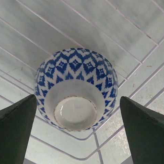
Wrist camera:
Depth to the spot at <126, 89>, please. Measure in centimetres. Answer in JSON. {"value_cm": 23.9}
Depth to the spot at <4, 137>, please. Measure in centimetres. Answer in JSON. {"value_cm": 9.0}
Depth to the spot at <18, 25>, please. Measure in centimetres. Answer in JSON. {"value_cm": 19.9}
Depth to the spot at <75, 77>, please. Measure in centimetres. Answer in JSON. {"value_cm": 15.7}
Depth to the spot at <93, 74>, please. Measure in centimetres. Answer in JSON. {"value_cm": 16.1}
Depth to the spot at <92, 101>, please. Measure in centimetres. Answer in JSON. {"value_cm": 15.7}
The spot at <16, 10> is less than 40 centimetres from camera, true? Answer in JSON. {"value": true}
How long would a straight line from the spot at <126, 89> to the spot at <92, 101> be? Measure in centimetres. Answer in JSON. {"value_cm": 10.2}
